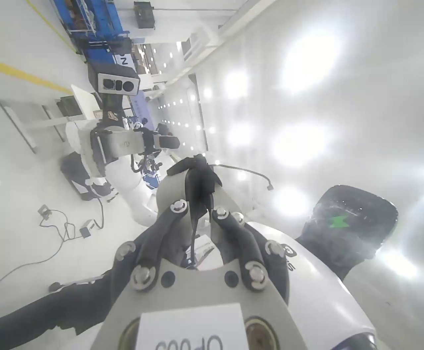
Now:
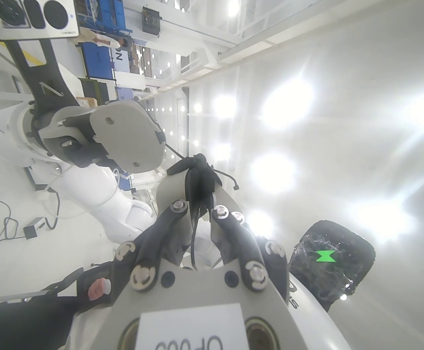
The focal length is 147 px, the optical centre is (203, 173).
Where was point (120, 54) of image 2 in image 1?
[124, 58]
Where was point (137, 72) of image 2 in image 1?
[143, 72]
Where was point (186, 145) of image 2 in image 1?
[203, 133]
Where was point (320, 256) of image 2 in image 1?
[332, 222]
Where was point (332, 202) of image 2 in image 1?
[377, 165]
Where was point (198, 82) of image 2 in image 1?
[204, 65]
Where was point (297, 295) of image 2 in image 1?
[295, 259]
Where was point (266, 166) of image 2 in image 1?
[290, 139]
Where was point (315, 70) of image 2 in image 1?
[338, 11]
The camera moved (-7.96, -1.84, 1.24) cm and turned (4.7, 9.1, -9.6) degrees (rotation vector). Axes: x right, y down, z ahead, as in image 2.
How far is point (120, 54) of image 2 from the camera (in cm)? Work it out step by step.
Match in image 1: (124, 58)
Lens distortion: small
Without the rotation = (124, 58) rotated by (-4.7, -9.1, 9.6) degrees = (118, 54)
Parallax in x = 118 − 120 = -2 px, too small to triangulate
Depth ≈ 517.2 cm
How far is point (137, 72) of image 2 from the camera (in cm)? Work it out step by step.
Match in image 1: (143, 72)
Lens distortion: small
Without the rotation = (143, 72) rotated by (-4.7, -9.1, 9.6) degrees = (136, 72)
Parallax in x = 136 − 137 = -1 px, too small to triangulate
Depth ≈ 594.8 cm
